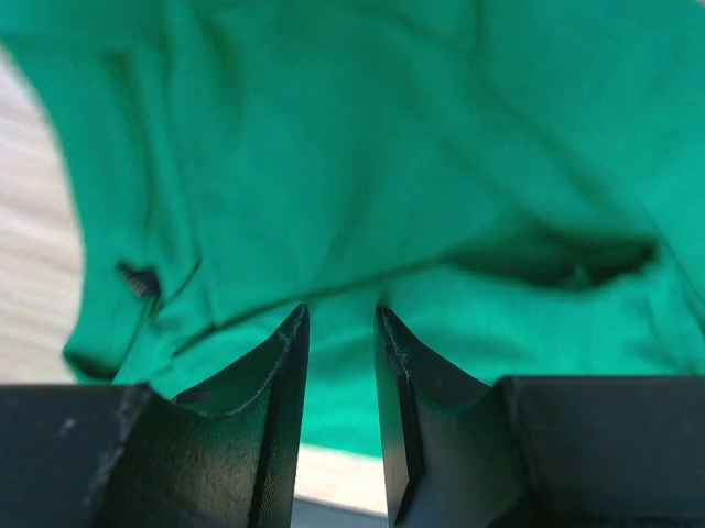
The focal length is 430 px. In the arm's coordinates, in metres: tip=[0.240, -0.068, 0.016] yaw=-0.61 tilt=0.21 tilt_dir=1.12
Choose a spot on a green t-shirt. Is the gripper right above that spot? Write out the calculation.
Green t-shirt: at (480, 167)
Spot straight below the gripper: (344, 314)
Error right in the picture: about 0.037 m
Error up in the picture: about 0.057 m
Picture right, in the arm's axes = (cos(yaw), sin(yaw)) = (cos(-0.61), sin(-0.61)) = (0.820, -0.573)
Picture up, in the arm's axes = (-sin(yaw), cos(yaw)) = (0.573, 0.820)
Move = error right * picture right + error up * picture up = 0.037 * (0.820, -0.573) + 0.057 * (0.573, 0.820) = (0.063, 0.026) m
New position = tip + move = (0.240, -0.068) + (0.063, 0.026) = (0.303, -0.042) m
Distance to move = sqrt(0.063^2 + 0.026^2) = 0.068 m
Lined up (within 0.02 m)? 0.068 >= 0.02, so no
